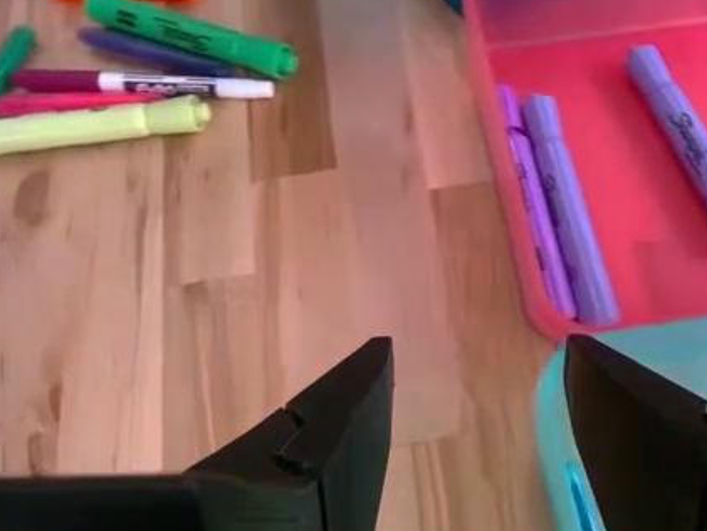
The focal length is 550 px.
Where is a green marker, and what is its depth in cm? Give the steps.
Pixel: (126, 14)
Opposite edges: (84, 2), (298, 66)
Size in pixels = √((298 − 84)² + (66 − 2)²) = 223 px
True size ≈ 12.3 cm
Depth = focal length × true size ÷ size in pixels = 550 × 12.3 ÷ 223 = 30.3 cm
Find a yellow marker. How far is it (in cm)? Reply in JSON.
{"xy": [178, 115], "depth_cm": 27.2}
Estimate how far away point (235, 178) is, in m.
0.275
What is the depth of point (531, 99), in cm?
27.1
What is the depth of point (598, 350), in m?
0.097
